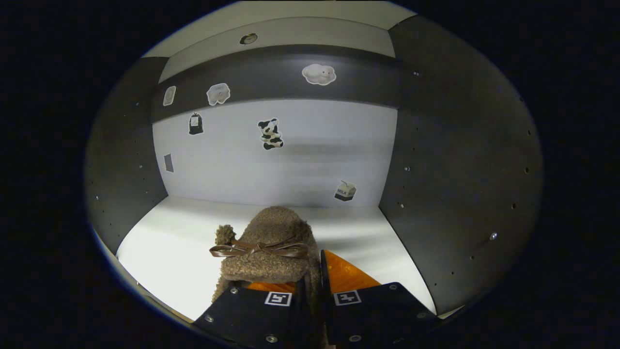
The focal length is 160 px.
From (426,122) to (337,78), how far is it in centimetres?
14.5

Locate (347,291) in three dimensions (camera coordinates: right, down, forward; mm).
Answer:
(20, 72, 63)

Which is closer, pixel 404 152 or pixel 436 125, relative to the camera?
pixel 436 125

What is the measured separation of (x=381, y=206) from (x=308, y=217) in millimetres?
146

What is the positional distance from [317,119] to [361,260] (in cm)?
23.3

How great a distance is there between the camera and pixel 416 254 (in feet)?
0.481

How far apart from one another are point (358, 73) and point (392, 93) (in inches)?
2.63

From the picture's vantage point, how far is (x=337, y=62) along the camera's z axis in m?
0.171

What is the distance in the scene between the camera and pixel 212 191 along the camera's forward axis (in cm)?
26.8

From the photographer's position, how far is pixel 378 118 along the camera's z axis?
21.5 cm

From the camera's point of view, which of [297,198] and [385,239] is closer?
[385,239]

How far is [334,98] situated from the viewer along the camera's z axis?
20.1 cm

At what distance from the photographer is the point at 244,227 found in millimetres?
224

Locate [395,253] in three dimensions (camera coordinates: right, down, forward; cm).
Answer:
(12.1, 12.2, 17.2)

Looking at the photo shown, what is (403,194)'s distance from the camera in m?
0.207

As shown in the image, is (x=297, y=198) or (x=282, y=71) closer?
(x=282, y=71)

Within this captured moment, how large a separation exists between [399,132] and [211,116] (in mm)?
313

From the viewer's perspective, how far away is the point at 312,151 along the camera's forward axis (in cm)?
24.1

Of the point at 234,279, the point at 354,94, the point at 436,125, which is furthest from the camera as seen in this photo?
the point at 354,94

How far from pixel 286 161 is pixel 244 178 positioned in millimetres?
85

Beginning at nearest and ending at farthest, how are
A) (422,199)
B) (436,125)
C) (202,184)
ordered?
(436,125)
(422,199)
(202,184)

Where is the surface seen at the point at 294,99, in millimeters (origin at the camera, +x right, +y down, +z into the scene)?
(-25, -133, 201)

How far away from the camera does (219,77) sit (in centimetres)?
16.9
